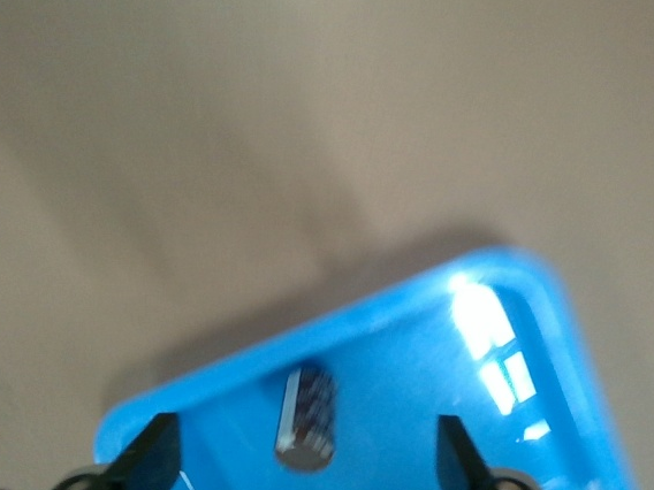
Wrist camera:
<question>How far is the blue tray at (541, 336) in front of your fingers, counting only the direction they point?</question>
<answer>55 mm</answer>
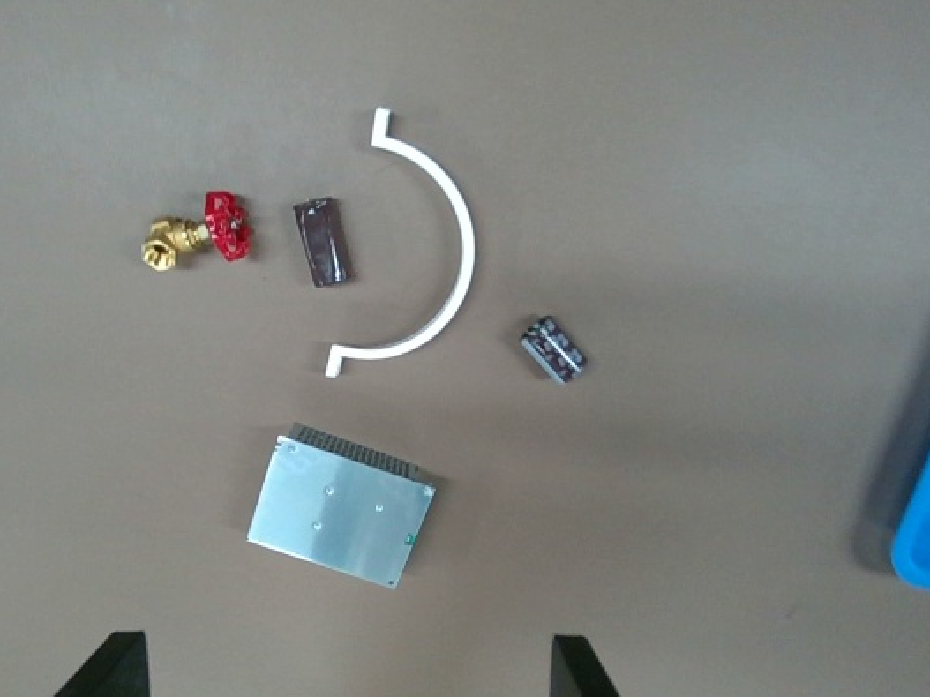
<question>How far is the grey box at (343, 509) in front of your fingers, counting only the direction they point?</question>
<answer>383 mm</answer>
